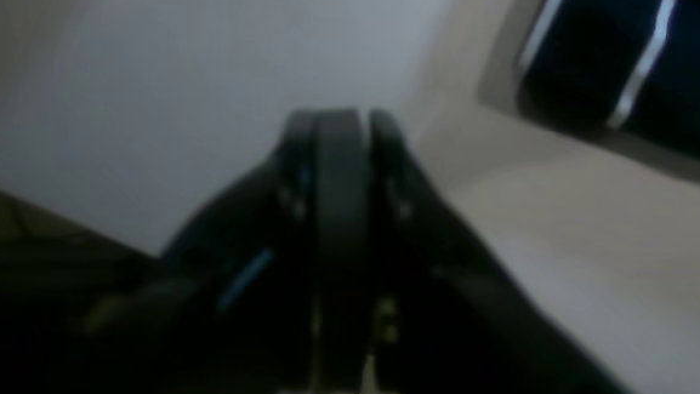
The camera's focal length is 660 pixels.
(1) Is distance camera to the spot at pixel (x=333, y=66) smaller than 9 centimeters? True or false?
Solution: False
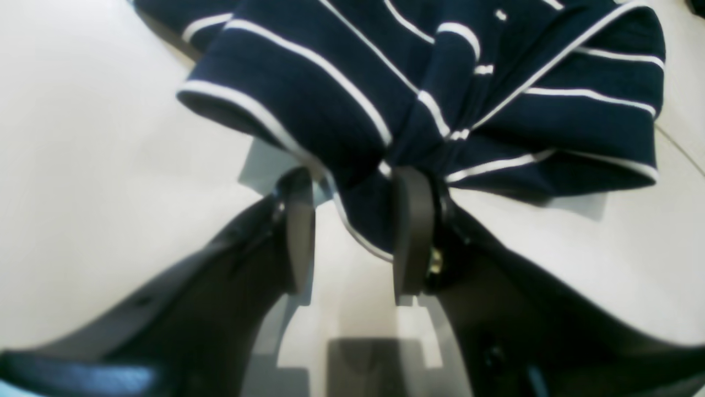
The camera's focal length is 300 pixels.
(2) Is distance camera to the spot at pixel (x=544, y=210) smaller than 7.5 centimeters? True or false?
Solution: False
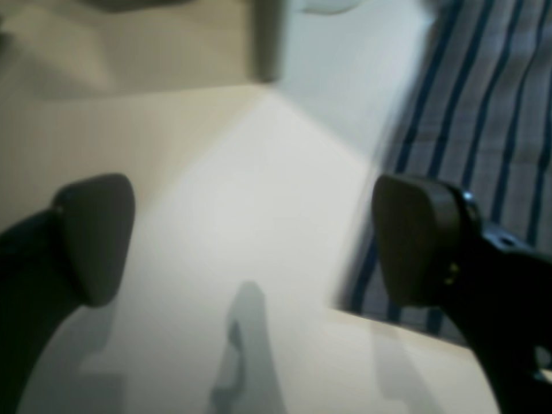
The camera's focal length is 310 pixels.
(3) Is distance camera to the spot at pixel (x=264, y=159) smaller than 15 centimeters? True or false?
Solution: False
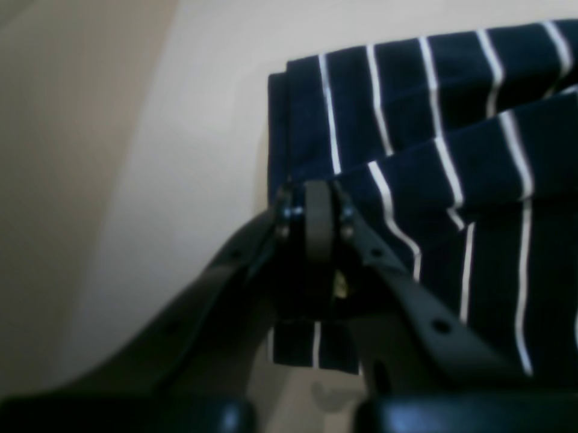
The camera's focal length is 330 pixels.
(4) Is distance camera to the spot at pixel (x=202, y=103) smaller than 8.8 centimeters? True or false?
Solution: False
